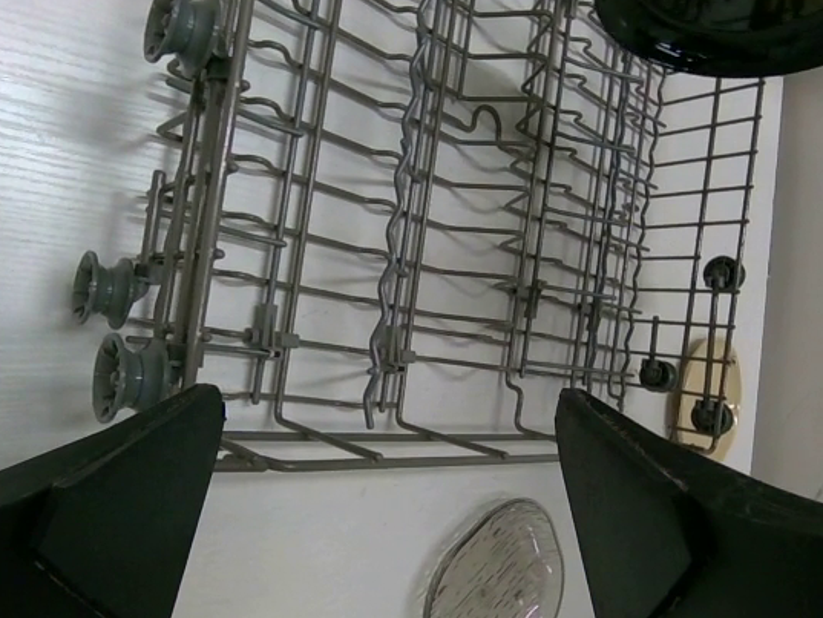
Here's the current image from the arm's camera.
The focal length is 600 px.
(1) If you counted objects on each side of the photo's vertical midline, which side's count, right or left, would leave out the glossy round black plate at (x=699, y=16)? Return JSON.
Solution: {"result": "left"}
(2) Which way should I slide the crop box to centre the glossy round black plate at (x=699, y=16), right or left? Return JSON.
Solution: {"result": "right"}
